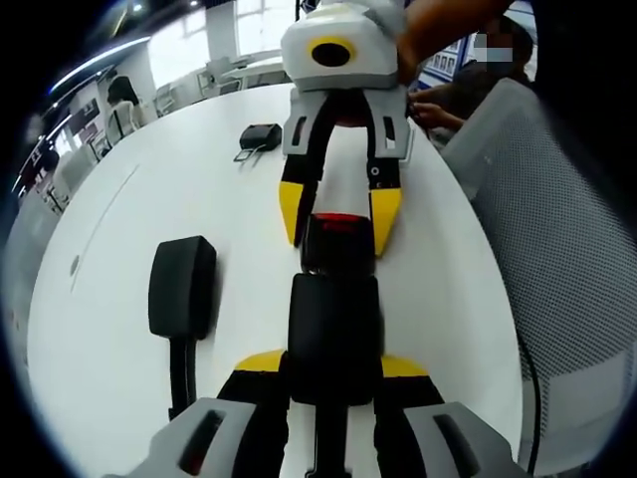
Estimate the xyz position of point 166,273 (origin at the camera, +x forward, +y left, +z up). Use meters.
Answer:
(0.117, 0.115, -0.012)

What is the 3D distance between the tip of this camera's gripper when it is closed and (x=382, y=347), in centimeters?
3.2

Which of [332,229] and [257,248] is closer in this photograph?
[332,229]

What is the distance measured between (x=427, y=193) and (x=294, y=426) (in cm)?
23.5

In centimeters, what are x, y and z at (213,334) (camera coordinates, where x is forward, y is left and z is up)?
(12.5, 8.0, -5.5)

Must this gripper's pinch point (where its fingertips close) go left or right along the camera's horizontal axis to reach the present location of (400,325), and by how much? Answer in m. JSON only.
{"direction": "right", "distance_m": 0.045}

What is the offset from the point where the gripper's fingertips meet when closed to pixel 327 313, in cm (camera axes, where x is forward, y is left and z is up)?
(-1.2, 0.4, 3.0)

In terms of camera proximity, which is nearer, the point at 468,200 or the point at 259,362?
the point at 259,362

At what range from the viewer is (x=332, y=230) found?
139mm

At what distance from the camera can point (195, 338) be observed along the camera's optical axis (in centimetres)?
11.4

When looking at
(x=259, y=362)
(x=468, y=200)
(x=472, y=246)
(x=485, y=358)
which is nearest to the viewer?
(x=259, y=362)

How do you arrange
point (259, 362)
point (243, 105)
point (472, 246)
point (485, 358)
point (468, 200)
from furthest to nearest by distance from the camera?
1. point (243, 105)
2. point (468, 200)
3. point (472, 246)
4. point (485, 358)
5. point (259, 362)

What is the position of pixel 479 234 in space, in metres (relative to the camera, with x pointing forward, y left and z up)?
(0.173, -0.153, 0.022)

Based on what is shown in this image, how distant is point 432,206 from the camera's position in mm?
190

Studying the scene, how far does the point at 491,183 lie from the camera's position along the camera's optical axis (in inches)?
7.06

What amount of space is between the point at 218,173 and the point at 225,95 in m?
0.553

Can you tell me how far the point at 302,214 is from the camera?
0.157 meters

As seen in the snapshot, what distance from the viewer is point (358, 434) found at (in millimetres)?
92

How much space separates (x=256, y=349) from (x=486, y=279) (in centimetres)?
19.2

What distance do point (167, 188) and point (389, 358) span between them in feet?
1.018

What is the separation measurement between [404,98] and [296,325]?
0.169 meters

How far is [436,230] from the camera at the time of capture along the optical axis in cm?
17.4

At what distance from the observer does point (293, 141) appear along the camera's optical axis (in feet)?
0.474

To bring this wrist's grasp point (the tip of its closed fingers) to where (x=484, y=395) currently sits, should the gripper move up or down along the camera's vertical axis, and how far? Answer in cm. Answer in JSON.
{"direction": "down", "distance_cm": 4.4}

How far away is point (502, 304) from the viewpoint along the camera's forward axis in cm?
13.4

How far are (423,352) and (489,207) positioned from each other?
182 mm

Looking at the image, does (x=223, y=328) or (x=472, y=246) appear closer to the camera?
(x=223, y=328)
